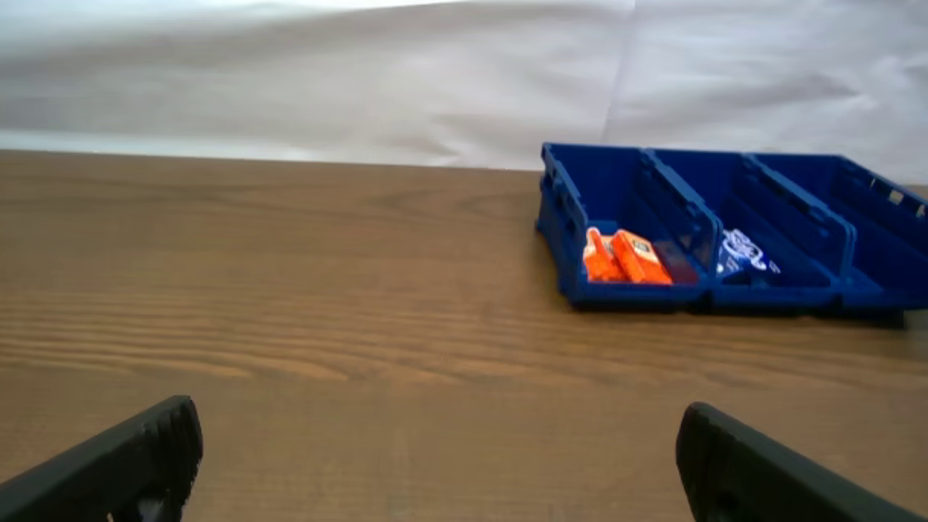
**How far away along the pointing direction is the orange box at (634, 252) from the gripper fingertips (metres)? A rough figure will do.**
Estimated 0.28 metres.

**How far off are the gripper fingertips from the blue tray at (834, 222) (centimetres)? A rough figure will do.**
Close to 40 centimetres.

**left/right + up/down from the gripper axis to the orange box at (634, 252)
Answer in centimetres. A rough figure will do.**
Go 14 centimetres right and 10 centimetres down.

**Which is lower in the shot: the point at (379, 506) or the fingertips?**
In the shot, the point at (379, 506) appears lower than the fingertips.

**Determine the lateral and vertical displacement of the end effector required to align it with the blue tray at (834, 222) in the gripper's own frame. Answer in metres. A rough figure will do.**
It's 0.28 metres right and 0.07 metres down.

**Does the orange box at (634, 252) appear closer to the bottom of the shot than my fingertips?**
No.

